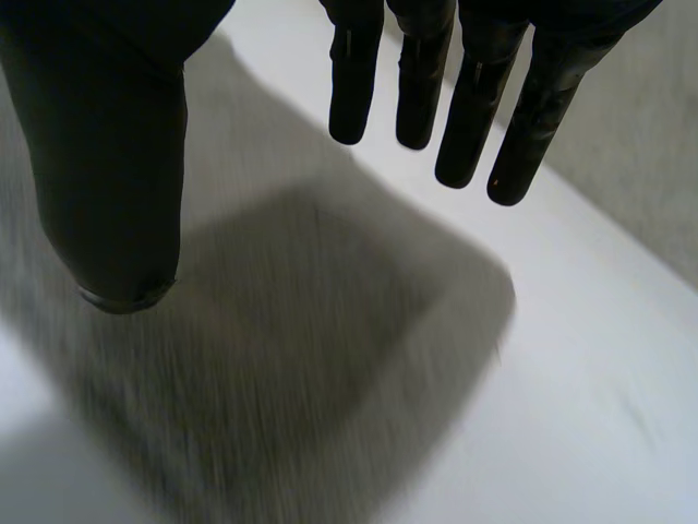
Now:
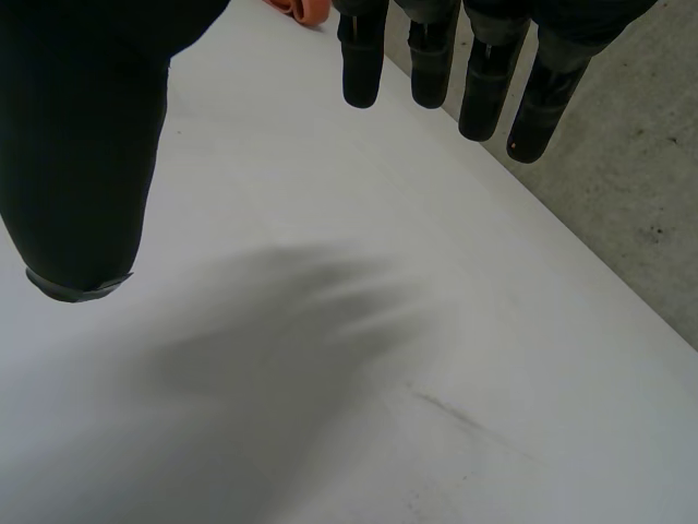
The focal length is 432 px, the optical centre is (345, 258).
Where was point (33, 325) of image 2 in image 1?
out of view
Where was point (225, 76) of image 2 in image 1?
out of view
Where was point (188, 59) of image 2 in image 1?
out of view
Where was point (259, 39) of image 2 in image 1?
out of view
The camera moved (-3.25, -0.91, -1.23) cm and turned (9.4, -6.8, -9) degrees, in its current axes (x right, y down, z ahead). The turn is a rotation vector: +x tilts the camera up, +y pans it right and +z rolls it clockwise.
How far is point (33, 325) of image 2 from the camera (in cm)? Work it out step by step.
Same point in image 1: out of view, so can't triangulate
Estimated depth ≈ 14.9 cm
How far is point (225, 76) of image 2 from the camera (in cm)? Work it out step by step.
Same point in image 1: out of view, so can't triangulate
Estimated depth ≈ 36.5 cm
